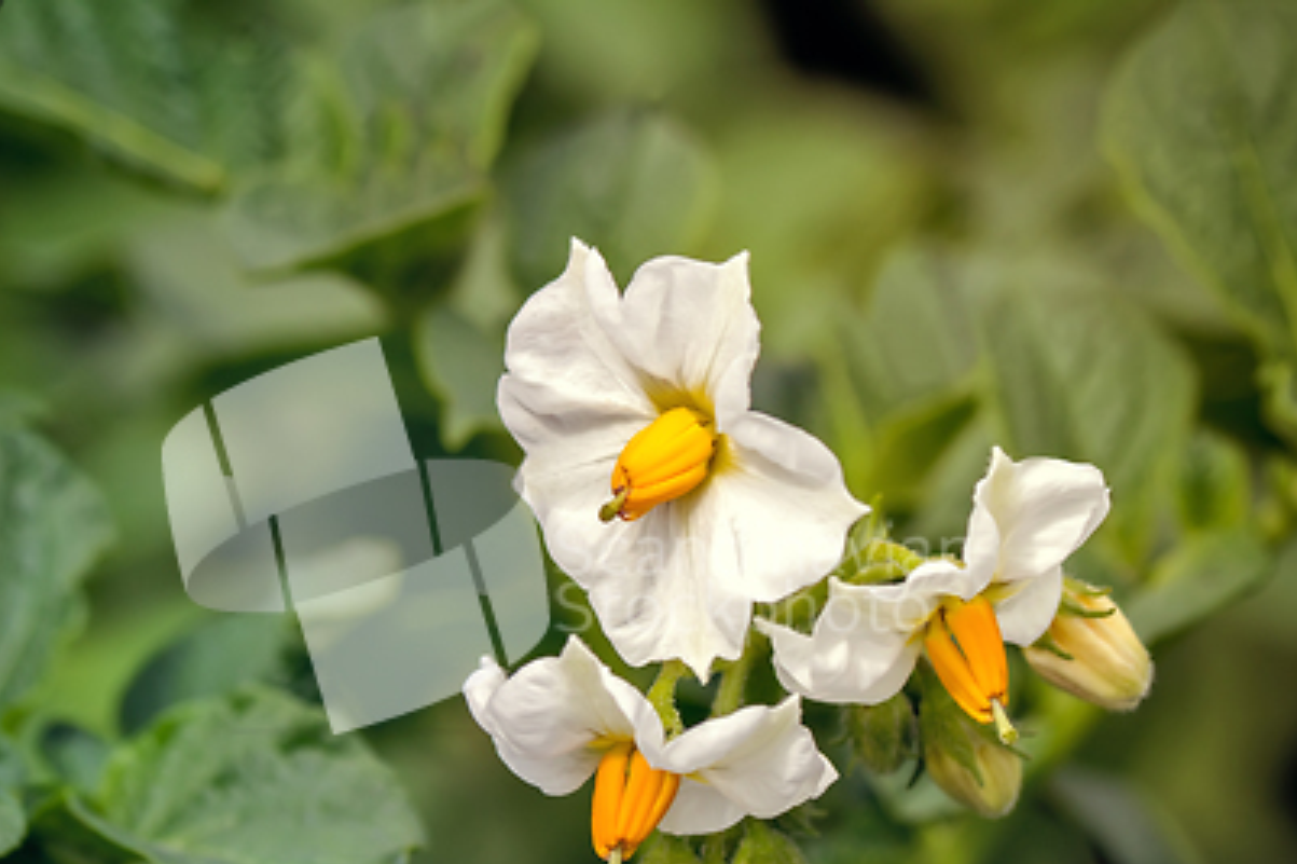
[request] Which has more distance from the camera: the green leaf near 260,804 or the flower petal near 774,509?
[reply] The green leaf
[request] What's the as-the-crow-flies distance from the white flower with five petals near 664,457 to the green flower bud near 968,758? Roughly is fine.
[reply] About 3 cm
[request] The green flower bud near 968,758: more than 40 cm from the lens or not? Write 1 for yes and 0 for no.
[reply] 0
[request] Which has the larger depth value, the yellow stamen cone near 661,464 or point 40,512?
[reply] Point 40,512
[request] Along the viewing direction, how far away is the white flower with five petals near 664,457? Roughly is fine.
[reply] About 15 cm
